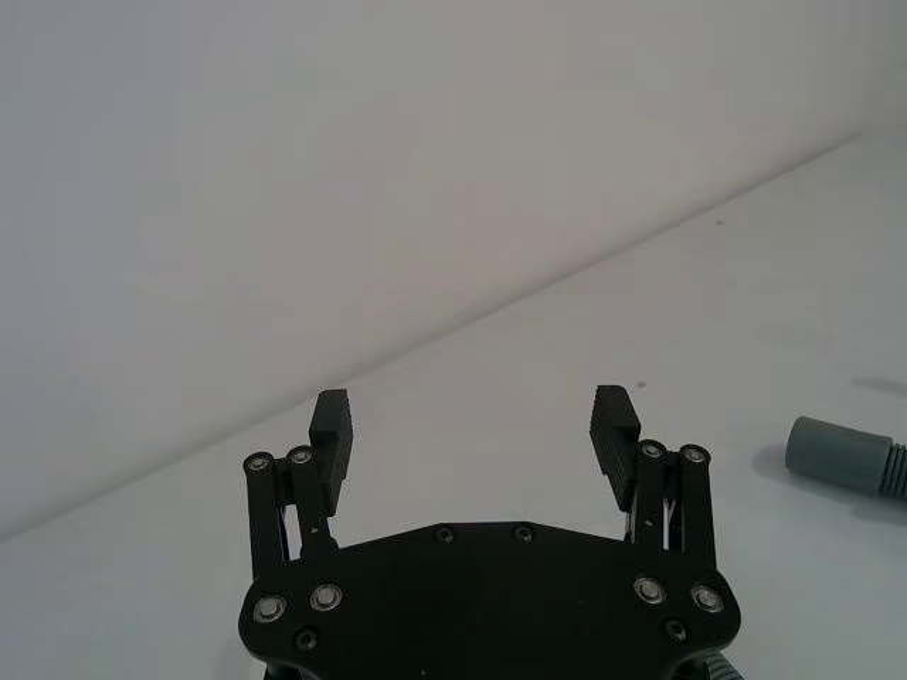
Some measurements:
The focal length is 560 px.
Would you say the smooth grey cuff at pixel (839, 454) is wider than 0.051 metres?
=> No
For this image, determine the depth of the smooth grey cuff at pixel (839, 454).
=> 0.243 metres.
